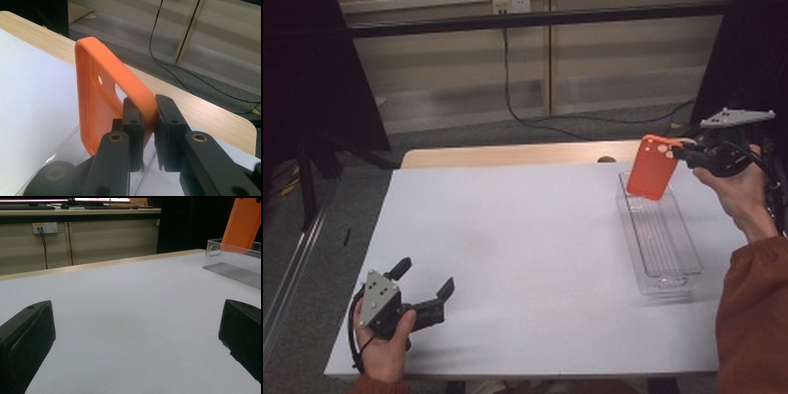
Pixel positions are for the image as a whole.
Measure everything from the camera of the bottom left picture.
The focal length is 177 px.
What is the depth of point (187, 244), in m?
1.388
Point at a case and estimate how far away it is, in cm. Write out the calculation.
Location: (244, 223)
Opposite edges: (229, 218), (257, 228)
Apparent size = √((257 − 229)² + (228 − 218)²) = 30 px
Actual size ≈ 6.5 cm
Distance = focal length × actual size ÷ apparent size = 177 × 6.5 ÷ 30 = 38.4 cm
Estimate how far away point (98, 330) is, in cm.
24.2
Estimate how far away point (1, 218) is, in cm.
114.8
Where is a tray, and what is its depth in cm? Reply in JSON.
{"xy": [250, 266], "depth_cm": 37.4}
